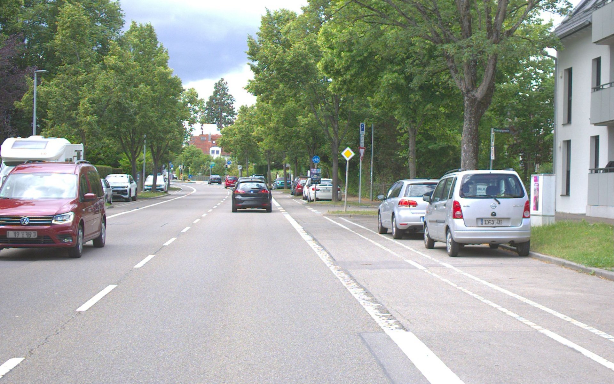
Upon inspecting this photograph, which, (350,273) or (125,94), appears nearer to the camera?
(350,273)

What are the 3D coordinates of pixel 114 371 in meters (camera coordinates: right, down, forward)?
(-1.52, 1.45, 8.76)

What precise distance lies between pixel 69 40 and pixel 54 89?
2.44 metres

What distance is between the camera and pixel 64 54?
5950cm

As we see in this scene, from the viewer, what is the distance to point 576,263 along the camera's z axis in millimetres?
18824

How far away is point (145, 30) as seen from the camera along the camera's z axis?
74.0 m

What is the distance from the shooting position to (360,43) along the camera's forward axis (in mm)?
41488

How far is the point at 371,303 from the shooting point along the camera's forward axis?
13.4 m

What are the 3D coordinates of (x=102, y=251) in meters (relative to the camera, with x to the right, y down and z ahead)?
(-4.12, 1.27, 22.33)

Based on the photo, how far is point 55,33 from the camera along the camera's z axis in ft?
192

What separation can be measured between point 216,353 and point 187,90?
65.4 m

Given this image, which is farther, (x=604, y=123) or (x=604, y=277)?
(x=604, y=123)

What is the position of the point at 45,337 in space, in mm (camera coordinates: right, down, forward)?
(-2469, 1408, 10419)

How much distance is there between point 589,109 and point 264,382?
35399mm

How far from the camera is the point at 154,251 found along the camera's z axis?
2249 cm

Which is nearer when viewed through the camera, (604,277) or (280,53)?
(604,277)

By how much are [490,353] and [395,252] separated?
12.5 m

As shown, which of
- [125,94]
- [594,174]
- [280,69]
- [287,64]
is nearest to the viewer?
[594,174]

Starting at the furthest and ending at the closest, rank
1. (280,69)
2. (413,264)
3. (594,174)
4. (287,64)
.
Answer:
(280,69)
(287,64)
(594,174)
(413,264)

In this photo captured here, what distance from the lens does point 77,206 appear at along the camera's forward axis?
67.4 feet

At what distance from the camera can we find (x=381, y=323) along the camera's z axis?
11600 mm

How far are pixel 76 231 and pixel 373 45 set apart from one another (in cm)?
1615

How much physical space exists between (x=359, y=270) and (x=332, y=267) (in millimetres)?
659
